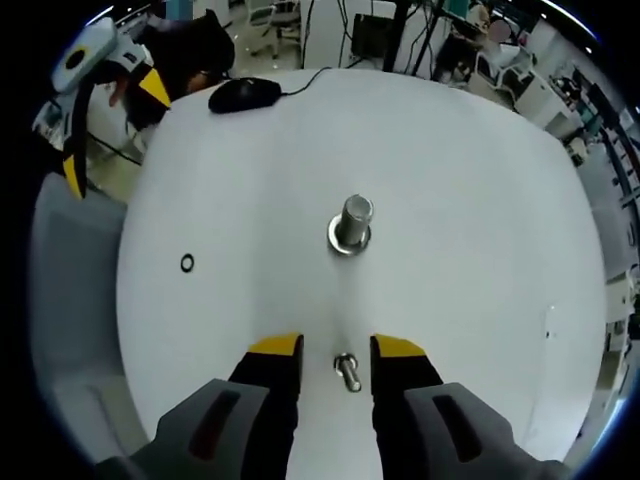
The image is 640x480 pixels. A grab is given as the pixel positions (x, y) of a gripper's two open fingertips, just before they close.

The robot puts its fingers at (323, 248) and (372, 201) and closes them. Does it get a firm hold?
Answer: Yes

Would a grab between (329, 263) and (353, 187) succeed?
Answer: Yes

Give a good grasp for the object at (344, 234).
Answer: [[325, 216], [378, 238]]

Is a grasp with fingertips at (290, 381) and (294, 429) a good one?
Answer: No

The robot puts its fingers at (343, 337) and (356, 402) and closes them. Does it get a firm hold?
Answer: Yes

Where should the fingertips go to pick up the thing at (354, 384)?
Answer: [[342, 349], [351, 394]]

